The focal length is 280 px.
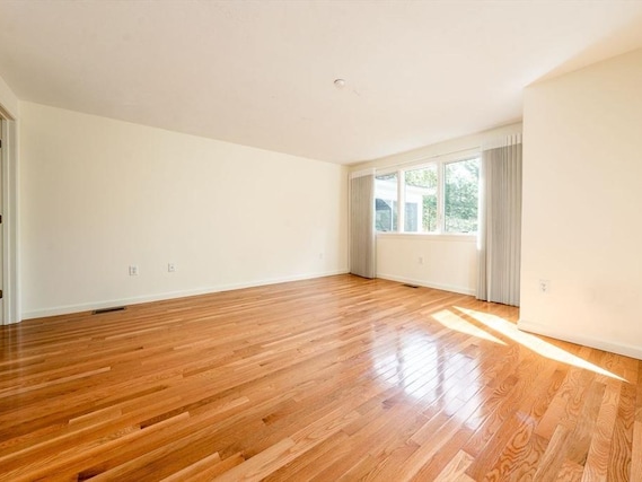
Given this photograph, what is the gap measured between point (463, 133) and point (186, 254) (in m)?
4.43

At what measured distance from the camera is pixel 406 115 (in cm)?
341

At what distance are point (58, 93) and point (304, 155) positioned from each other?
3304mm

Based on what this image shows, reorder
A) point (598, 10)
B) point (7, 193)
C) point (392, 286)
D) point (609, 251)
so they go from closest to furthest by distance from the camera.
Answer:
point (598, 10)
point (609, 251)
point (7, 193)
point (392, 286)

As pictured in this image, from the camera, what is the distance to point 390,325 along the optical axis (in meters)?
2.91

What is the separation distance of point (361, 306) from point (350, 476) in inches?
99.2

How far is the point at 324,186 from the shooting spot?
5838 mm

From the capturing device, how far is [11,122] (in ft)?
10.2

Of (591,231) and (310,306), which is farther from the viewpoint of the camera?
(310,306)

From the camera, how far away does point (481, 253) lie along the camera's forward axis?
3951 millimetres

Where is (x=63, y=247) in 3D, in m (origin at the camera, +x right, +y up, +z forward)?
(-3.03, -0.08, 3.46)

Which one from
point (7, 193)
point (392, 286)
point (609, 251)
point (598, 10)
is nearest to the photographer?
point (598, 10)

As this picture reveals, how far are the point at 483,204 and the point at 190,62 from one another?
150 inches

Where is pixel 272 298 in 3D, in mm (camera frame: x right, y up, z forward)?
(-687, -826, 4085)

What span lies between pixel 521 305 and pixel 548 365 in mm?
856

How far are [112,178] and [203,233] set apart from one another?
4.24 ft

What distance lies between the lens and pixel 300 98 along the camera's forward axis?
301cm

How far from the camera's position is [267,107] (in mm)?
3245

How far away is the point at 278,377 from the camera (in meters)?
1.93

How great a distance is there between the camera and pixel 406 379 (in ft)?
6.14

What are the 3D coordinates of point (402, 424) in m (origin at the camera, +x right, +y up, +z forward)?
(0.42, -0.95, 1.44)

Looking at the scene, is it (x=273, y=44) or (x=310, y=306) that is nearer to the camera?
(x=273, y=44)

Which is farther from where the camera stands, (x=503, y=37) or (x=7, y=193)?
(x=7, y=193)
